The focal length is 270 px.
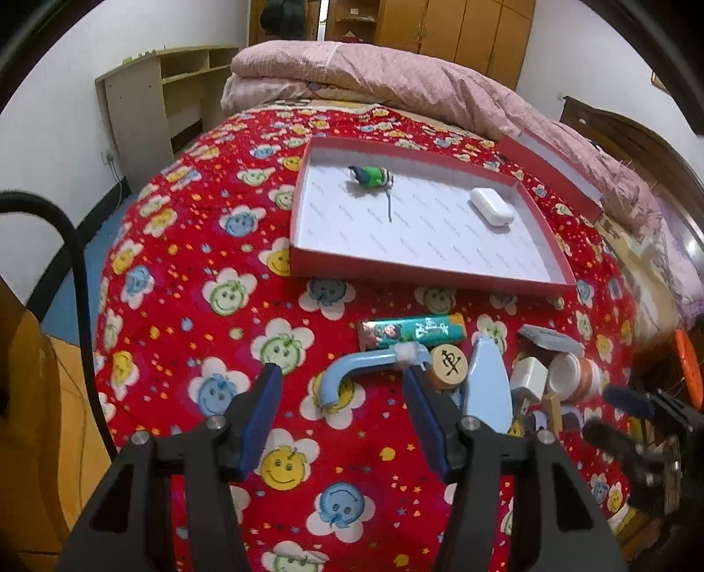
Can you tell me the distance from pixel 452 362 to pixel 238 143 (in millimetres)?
383

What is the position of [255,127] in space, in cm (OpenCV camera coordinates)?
(-14.9, -30.4, 38.8)

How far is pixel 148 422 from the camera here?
130mm

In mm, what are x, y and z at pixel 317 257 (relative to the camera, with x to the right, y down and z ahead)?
(-15, -28, 174)

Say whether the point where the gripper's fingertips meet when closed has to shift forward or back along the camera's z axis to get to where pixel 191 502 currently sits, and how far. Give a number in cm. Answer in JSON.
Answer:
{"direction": "back", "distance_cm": 8.8}

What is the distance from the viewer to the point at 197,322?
170mm

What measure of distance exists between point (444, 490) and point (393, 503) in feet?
0.117

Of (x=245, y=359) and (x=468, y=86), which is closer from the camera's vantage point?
(x=245, y=359)

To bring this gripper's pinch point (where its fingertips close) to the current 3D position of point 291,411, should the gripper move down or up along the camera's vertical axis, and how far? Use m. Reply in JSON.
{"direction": "down", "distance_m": 0.034}

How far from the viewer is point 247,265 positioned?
0.200 m

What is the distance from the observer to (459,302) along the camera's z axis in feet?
0.675

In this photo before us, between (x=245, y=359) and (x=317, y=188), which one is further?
(x=317, y=188)

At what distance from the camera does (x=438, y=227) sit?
0.805 feet

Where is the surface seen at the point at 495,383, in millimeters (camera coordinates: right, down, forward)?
(110, 59, 161)

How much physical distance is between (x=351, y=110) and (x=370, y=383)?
1.905 feet

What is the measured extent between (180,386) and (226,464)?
0.368 ft

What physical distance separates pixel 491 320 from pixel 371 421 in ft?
0.427

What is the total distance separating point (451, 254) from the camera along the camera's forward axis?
229 millimetres

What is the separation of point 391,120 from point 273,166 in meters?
0.334

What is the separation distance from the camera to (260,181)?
255mm

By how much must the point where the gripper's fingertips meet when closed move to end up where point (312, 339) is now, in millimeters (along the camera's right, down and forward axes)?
(-18, -9, 49)

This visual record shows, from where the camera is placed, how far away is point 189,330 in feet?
0.544

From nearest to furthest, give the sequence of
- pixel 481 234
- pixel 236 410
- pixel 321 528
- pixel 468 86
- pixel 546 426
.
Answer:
1. pixel 236 410
2. pixel 321 528
3. pixel 546 426
4. pixel 481 234
5. pixel 468 86

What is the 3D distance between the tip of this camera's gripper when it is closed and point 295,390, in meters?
0.047

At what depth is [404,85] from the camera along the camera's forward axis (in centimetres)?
58.5

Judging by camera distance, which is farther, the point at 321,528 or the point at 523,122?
the point at 523,122

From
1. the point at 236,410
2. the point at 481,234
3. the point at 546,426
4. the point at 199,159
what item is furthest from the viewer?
the point at 199,159
